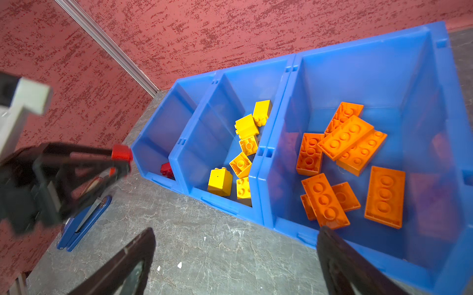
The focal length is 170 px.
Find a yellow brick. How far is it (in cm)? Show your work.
Pixel: (220, 179)
Edges: (209, 180), (231, 182)
Apparent span = √((231 - 209)² + (182 - 180)²) = 22 px
True span ≈ 4.2 cm
Depth = focal length · true span / apparent span = 170 · 4.2 / 22 = 32.5 cm
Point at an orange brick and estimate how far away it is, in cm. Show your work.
Pixel: (385, 200)
Edges: (382, 223), (390, 169)
Apparent span = √((390 - 382)² + (223 - 169)²) = 55 px
True span ≈ 6.4 cm
Depth = focal length · true span / apparent span = 170 · 6.4 / 55 = 19.8 cm
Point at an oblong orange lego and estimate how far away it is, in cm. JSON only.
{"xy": [329, 212], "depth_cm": 20.6}
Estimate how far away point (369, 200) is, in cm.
20.4
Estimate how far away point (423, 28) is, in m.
0.181
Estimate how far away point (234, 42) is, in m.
0.472
